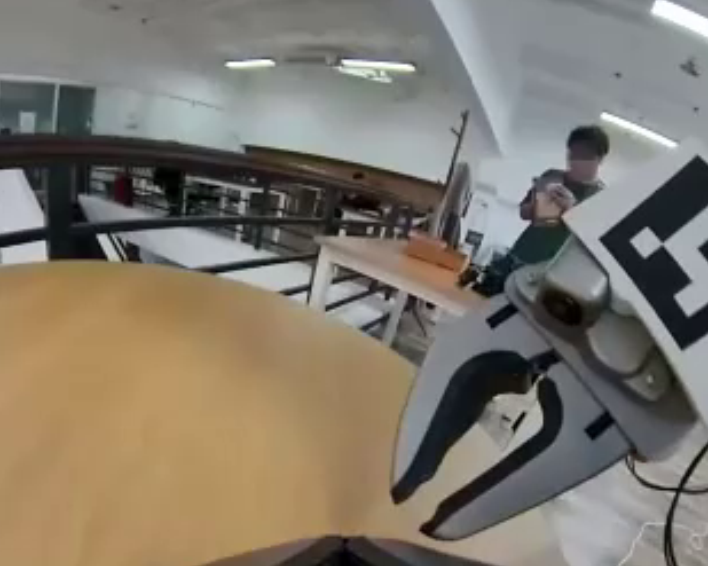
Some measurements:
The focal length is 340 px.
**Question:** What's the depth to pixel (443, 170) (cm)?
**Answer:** 565.0 cm or so.

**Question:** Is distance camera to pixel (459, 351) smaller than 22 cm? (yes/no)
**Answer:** Yes

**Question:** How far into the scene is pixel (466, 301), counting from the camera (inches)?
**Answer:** Around 41.6 in.

